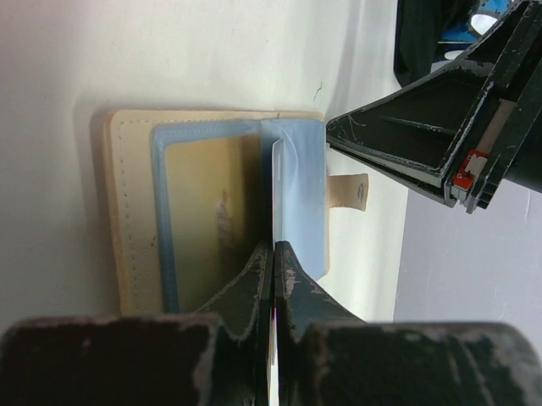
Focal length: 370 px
How far away does the point at (194, 179) sit from the point where this was shot (m)? Format: JSON
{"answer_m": 0.125}
How far is the point at (470, 64) from where the picture was taken (m)? Format: JSON
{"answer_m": 0.185}
Is it more than 0.2 m from the camera to the point at (289, 303)? Format: JSON
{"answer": false}
Determine whether the point at (319, 110) or the point at (103, 278) is closer to the camera. Format: JSON
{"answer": "point at (103, 278)"}
Determine whether the point at (265, 227) is located at a distance greater than 0.067 m from the camera. Format: JSON
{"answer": true}
how far away is the point at (395, 137) from the camera in this shot
Measure in m. Format: JSON
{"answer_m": 0.204}
Give the 3D distance separating the point at (103, 278) and the point at (319, 110). Measure in m. Format: JSON
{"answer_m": 0.164}
